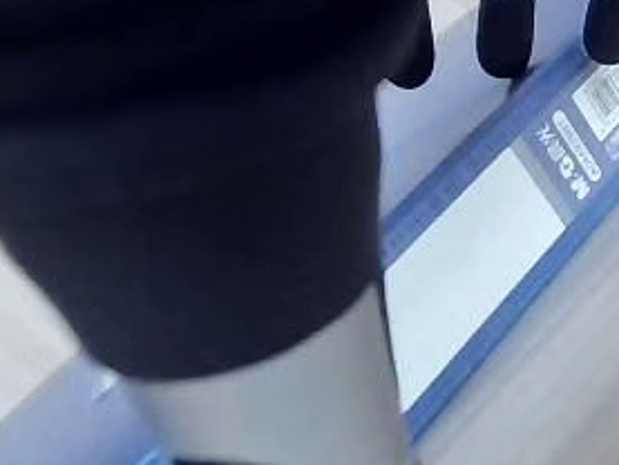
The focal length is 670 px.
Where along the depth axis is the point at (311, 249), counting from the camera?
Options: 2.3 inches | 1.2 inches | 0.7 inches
2.3 inches
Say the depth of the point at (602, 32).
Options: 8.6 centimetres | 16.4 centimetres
16.4 centimetres
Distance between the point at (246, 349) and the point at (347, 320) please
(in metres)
0.010 metres
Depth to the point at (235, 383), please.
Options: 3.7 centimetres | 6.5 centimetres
6.5 centimetres
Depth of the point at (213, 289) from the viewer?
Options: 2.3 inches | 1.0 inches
2.3 inches
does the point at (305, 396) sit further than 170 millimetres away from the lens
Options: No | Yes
No
